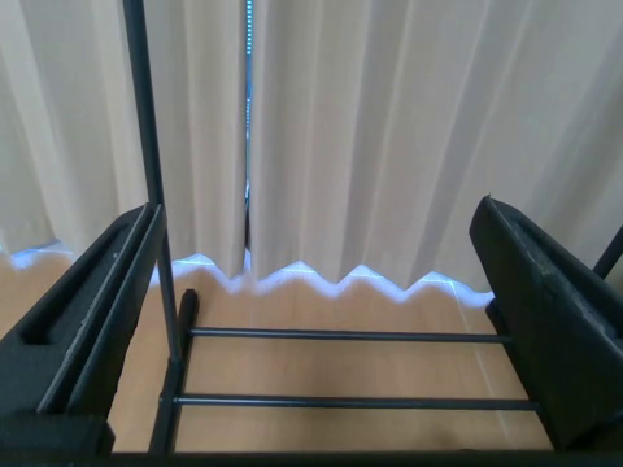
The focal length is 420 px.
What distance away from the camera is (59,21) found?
738mm

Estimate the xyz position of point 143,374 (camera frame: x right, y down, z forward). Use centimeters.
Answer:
(-36.5, 30.4, 89.0)

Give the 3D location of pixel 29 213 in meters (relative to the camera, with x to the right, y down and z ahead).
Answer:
(-0.743, -0.054, 1.060)

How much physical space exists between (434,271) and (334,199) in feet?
1.21

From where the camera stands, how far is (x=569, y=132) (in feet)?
2.74

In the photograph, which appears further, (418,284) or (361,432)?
(418,284)

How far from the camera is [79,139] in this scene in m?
0.89

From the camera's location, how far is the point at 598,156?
0.88 metres

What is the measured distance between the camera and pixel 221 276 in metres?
1.11

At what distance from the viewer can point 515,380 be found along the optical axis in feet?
3.10

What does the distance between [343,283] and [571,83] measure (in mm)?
655

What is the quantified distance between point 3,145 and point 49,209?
0.618 ft

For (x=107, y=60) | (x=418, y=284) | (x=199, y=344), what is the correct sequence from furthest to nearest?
(x=418, y=284) > (x=199, y=344) > (x=107, y=60)

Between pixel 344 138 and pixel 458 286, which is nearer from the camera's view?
pixel 344 138

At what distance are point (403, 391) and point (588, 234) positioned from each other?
0.55 metres

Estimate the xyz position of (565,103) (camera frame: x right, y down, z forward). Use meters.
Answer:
(0.466, -0.242, 0.808)

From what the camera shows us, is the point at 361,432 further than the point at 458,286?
No

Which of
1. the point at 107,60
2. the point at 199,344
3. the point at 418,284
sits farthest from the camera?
the point at 418,284

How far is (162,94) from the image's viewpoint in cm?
82.2

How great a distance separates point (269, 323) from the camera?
1015 millimetres

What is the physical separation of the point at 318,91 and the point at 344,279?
51.3 centimetres

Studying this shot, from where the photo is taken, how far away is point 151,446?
2.429 ft

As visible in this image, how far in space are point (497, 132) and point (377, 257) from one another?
1.302ft
